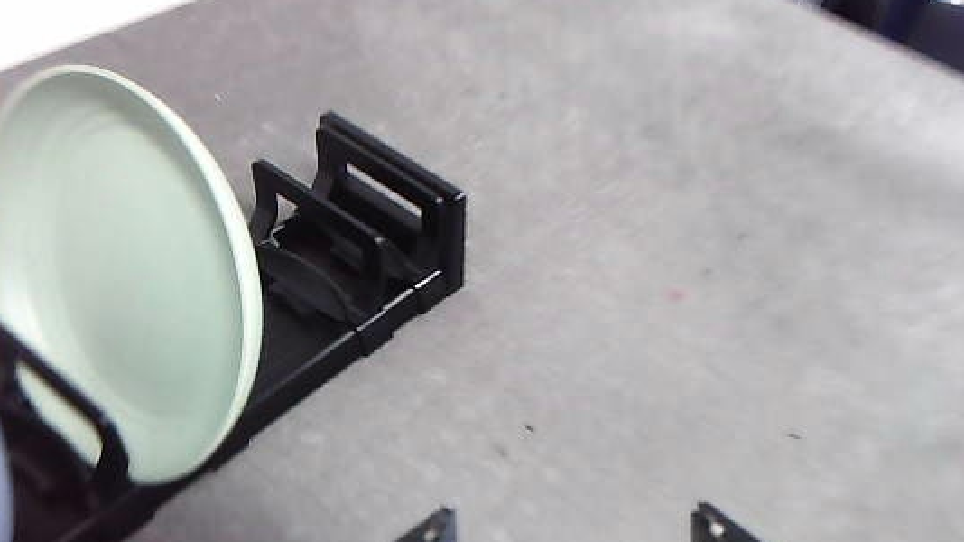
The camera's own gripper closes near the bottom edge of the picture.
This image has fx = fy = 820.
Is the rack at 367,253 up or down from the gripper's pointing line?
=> down
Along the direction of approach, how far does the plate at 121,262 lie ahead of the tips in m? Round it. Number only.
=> 0.29
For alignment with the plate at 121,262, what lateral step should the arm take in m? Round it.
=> 0.23 to the left
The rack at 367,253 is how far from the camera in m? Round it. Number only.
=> 0.48
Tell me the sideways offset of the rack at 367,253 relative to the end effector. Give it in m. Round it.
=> 0.12 to the left
